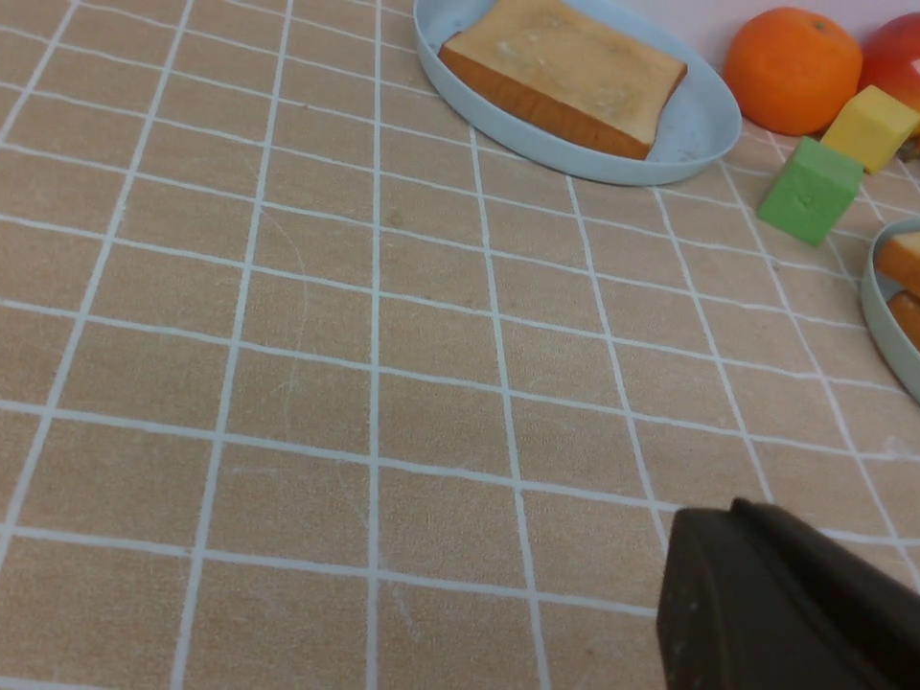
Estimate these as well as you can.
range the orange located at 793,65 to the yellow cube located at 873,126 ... 0.06 m
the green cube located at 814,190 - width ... 0.04 m
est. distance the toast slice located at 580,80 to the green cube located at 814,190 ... 0.13 m
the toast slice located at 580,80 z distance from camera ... 0.45 m
